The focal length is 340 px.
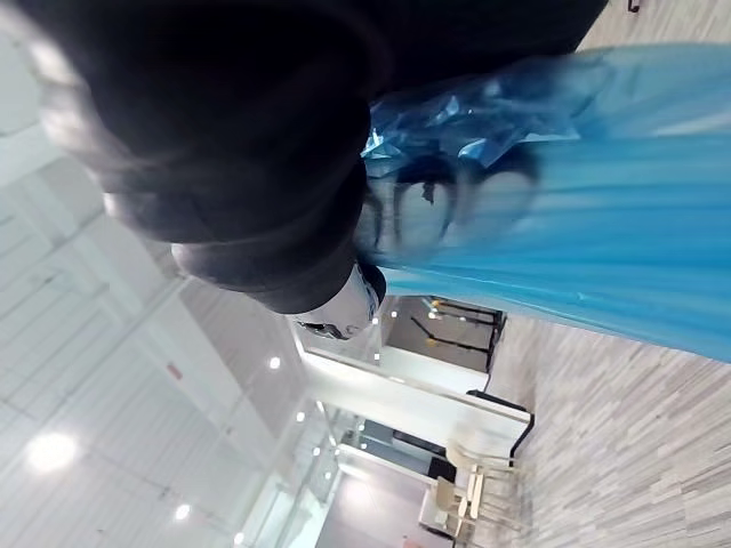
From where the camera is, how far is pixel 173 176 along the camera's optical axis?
60 mm

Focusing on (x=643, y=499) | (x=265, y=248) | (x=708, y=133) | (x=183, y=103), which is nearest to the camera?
(x=183, y=103)

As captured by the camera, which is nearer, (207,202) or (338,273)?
(207,202)

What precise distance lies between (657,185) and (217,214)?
0.16 m

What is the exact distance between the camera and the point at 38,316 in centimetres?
205.9

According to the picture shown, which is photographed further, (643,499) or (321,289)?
(643,499)

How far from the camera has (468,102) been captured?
11.9cm

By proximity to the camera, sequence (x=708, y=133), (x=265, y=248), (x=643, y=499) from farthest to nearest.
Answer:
(x=643, y=499) → (x=708, y=133) → (x=265, y=248)

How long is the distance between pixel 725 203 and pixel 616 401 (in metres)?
2.06

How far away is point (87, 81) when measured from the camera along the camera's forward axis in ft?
0.17

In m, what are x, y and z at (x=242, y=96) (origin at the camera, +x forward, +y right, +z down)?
(0.054, -0.018, -0.030)

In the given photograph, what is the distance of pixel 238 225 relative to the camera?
6.7 cm

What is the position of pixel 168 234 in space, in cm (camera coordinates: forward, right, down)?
(7.6, -4.2, -1.2)

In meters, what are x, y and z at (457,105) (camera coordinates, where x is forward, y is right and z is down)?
(0.121, 0.035, -0.064)

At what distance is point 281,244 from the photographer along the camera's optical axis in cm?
7.7

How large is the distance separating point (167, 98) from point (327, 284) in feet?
0.18

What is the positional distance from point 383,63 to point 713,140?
0.14 metres

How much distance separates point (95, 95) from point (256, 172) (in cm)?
2.5

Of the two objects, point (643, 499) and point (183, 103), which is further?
point (643, 499)

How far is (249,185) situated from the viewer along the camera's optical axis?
6.2 centimetres

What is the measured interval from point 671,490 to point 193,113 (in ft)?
5.76

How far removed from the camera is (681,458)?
1165 millimetres

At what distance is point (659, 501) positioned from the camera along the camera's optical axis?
122.2cm
